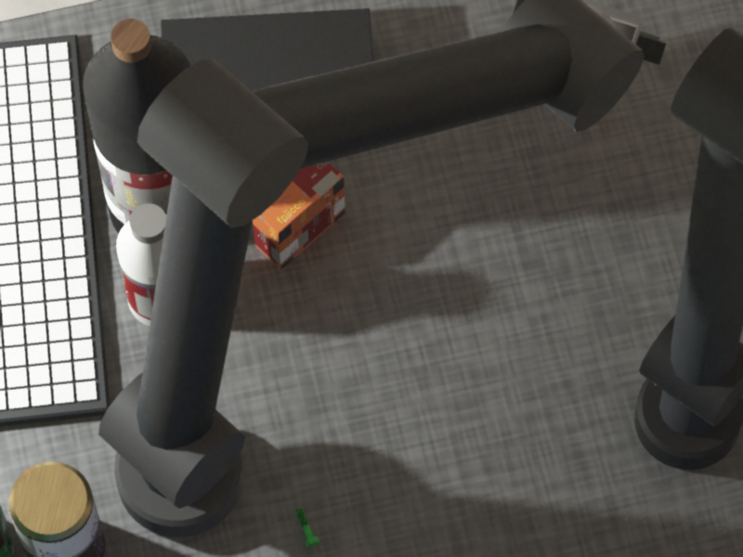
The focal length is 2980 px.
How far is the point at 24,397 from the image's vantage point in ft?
8.174

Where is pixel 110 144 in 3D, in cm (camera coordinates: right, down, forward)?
(-20.9, -10.7, 238.6)

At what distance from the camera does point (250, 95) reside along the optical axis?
203.1cm

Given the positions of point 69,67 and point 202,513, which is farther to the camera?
point 69,67

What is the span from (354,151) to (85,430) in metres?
0.498

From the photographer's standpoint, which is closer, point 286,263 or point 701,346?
point 701,346

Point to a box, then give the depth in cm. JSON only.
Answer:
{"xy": [300, 213], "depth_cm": 249.3}

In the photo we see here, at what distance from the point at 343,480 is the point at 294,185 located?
251 mm

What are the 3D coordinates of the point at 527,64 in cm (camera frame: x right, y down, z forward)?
(11.5, -15.9, 221.2)

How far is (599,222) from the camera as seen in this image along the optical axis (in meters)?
2.570

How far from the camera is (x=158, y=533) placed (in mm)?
2455

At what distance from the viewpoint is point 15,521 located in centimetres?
234.0

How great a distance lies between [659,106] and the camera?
2615 millimetres

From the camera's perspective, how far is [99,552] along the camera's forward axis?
95.59 inches

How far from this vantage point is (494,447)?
8.164 ft

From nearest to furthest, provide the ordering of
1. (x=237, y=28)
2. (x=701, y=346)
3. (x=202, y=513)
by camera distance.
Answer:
(x=701, y=346)
(x=202, y=513)
(x=237, y=28)

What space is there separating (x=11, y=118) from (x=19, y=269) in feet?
0.471

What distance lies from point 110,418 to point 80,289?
0.200 m
